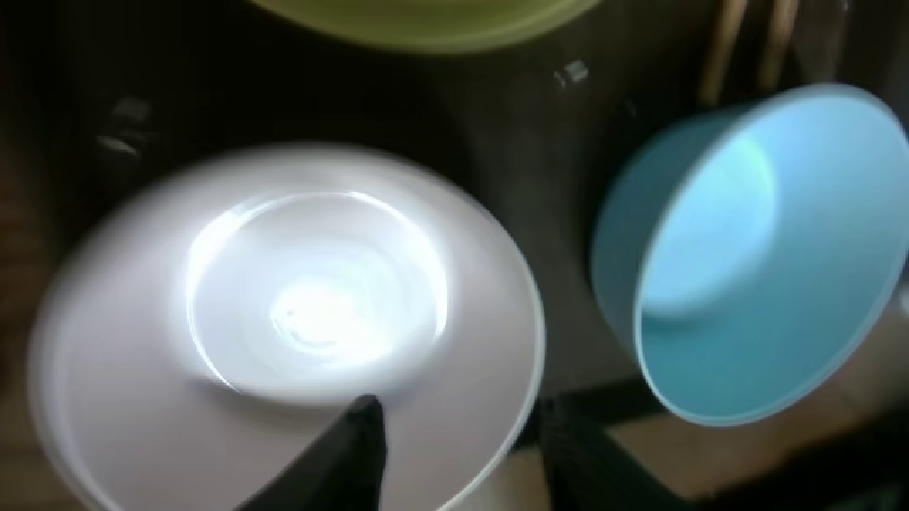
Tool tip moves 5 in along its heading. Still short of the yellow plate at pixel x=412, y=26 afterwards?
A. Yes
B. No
B
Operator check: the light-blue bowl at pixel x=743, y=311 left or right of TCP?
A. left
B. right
B
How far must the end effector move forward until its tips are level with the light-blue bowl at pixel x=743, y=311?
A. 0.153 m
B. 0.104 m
B
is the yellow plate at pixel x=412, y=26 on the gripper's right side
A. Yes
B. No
B
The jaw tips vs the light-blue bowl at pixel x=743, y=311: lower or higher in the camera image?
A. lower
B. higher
A
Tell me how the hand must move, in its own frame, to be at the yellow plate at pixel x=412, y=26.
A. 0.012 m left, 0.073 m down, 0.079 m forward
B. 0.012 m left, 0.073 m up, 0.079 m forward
B
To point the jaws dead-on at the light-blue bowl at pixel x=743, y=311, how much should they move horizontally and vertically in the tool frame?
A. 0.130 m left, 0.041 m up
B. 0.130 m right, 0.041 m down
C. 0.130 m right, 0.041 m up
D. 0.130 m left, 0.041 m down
B
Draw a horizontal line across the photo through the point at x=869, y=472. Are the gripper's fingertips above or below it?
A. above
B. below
A
